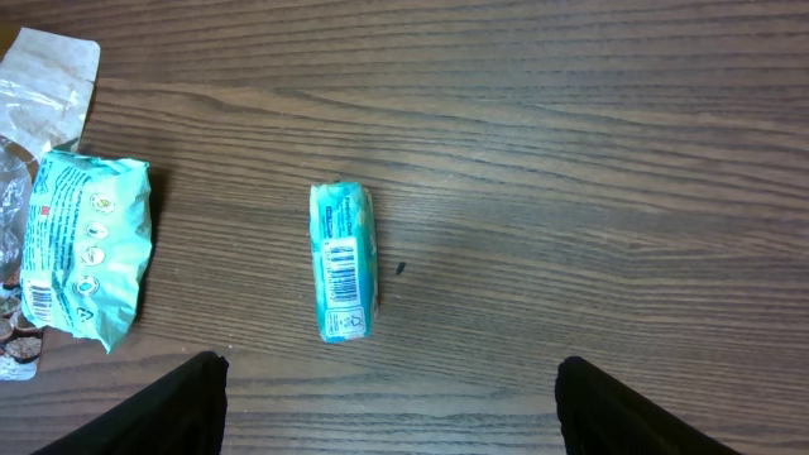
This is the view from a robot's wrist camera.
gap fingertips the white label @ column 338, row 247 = 10 cm
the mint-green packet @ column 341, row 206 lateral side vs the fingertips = left
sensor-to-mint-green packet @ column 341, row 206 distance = 19 cm
